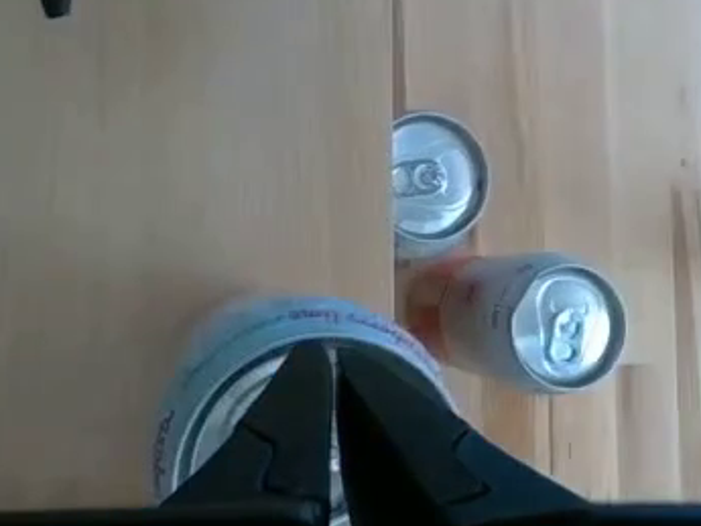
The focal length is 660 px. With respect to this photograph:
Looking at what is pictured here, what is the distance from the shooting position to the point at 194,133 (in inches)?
9.08

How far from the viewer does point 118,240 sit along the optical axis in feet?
0.734

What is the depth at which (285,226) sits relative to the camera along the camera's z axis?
23.8 cm

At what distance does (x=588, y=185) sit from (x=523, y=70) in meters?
0.084

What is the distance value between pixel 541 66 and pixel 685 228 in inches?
5.61

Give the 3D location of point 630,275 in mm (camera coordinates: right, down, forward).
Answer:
(177, 8, 439)

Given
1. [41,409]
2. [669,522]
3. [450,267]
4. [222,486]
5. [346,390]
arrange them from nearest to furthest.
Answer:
[669,522] → [222,486] → [346,390] → [41,409] → [450,267]

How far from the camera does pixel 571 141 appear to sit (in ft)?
1.414

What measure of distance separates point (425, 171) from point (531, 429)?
0.707ft

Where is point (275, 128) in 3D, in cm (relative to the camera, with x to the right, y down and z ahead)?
(-2.8, -4.9, 23.8)

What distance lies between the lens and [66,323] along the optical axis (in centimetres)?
21.9

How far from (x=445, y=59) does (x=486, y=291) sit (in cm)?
17.4

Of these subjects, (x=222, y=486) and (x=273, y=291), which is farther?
(x=273, y=291)

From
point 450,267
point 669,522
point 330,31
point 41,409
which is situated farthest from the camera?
point 450,267

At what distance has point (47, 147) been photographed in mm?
219

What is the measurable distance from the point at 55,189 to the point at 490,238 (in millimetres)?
272

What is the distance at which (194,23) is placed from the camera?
231mm

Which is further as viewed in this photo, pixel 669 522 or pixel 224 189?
pixel 224 189

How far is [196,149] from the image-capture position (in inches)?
9.09

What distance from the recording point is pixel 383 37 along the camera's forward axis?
9.78 inches

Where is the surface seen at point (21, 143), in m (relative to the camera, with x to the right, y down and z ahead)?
(-0.114, -0.042, 0.217)

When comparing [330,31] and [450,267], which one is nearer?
[330,31]

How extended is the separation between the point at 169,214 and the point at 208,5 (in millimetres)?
77
